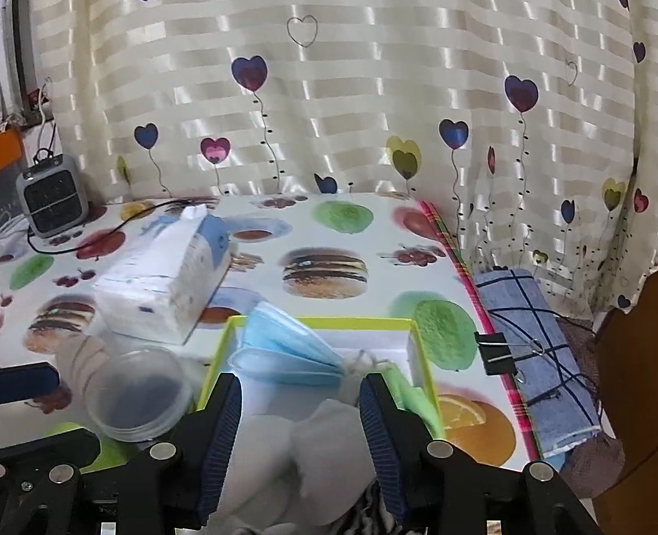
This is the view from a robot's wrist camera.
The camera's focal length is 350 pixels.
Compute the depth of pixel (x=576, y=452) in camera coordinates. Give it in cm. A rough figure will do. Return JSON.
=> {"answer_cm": 43}
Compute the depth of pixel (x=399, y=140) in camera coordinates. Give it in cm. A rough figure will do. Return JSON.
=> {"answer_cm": 54}
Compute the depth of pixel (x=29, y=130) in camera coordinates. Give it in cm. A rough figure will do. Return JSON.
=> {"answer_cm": 52}
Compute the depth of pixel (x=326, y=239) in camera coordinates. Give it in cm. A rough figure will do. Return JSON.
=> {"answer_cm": 44}
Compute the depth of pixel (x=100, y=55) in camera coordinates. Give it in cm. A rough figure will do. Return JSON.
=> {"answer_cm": 42}
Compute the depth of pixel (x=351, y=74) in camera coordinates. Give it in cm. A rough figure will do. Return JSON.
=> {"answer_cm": 47}
